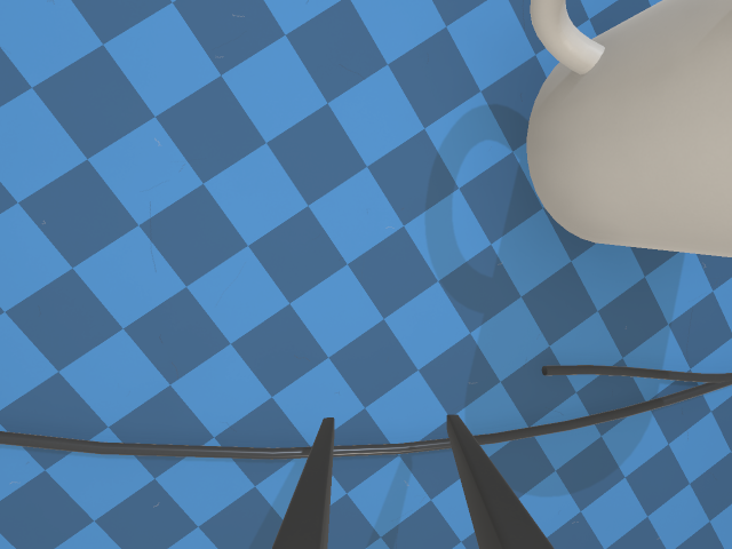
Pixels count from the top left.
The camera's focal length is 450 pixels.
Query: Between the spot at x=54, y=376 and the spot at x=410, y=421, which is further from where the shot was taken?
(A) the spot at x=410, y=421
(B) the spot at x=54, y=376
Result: (A) the spot at x=410, y=421
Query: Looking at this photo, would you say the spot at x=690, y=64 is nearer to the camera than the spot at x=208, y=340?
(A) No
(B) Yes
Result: (B) Yes
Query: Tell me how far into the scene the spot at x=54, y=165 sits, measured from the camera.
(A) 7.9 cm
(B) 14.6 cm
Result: (B) 14.6 cm
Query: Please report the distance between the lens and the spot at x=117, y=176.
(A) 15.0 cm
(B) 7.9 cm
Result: (A) 15.0 cm
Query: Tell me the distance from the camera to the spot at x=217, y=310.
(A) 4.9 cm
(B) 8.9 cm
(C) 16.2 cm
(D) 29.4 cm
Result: (C) 16.2 cm
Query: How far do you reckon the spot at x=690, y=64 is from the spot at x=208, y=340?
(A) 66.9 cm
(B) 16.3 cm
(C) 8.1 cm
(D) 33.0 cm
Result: (B) 16.3 cm
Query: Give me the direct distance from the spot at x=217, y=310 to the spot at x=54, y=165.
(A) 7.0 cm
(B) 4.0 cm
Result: (A) 7.0 cm
